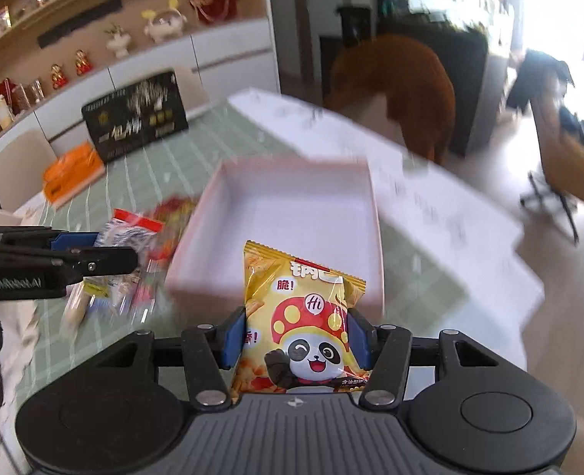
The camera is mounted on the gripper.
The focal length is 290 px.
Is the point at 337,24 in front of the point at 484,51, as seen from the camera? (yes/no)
No

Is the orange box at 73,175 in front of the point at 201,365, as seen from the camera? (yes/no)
No

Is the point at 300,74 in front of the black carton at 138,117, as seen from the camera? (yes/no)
No

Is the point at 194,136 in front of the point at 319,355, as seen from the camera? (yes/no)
No

